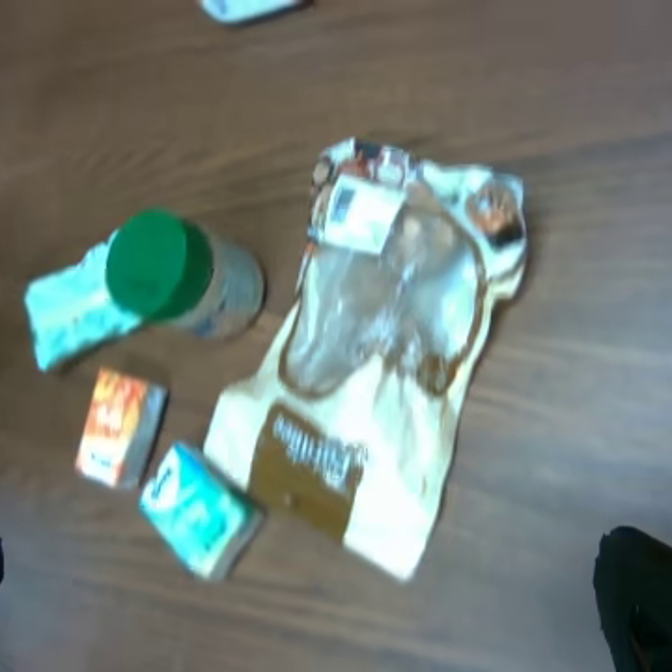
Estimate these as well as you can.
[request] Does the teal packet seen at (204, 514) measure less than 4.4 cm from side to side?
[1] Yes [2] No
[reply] [2] No
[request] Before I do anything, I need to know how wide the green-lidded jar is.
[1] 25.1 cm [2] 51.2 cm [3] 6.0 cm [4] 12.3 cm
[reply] [3] 6.0 cm
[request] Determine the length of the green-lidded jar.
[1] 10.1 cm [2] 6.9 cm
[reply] [1] 10.1 cm
